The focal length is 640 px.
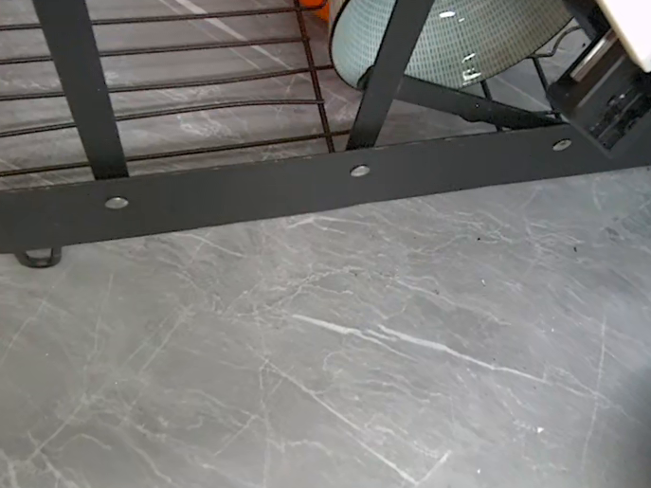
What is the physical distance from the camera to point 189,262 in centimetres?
29.8

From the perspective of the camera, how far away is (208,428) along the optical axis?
0.901 ft

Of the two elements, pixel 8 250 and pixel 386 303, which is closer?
pixel 8 250

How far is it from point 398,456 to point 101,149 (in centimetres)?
17.2

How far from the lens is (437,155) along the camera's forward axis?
0.275 metres

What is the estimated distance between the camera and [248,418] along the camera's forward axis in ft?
0.915

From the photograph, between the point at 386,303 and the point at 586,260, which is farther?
the point at 586,260

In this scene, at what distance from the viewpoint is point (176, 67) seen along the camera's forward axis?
0.330 meters

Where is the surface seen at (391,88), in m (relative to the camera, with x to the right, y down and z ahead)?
(0.026, -0.056, 0.242)

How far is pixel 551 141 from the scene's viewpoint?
0.289 metres

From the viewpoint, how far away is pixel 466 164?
0.955ft

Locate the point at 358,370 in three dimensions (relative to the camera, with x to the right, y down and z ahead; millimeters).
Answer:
(16, 54, 293)

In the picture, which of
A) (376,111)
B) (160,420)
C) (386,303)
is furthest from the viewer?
(386,303)

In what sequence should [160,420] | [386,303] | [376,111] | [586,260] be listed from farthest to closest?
[586,260]
[386,303]
[160,420]
[376,111]

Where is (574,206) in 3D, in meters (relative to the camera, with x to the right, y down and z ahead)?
(0.137, -0.020, 0.342)

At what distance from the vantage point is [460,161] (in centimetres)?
28.7

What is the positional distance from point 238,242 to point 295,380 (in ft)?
0.218

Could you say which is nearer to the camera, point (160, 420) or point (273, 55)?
point (160, 420)

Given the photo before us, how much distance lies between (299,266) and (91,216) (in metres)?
0.096

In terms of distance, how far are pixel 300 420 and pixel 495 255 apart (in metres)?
0.126

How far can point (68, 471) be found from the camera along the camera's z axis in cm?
26.1

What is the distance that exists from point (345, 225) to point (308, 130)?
0.052m

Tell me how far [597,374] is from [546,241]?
2.67 inches
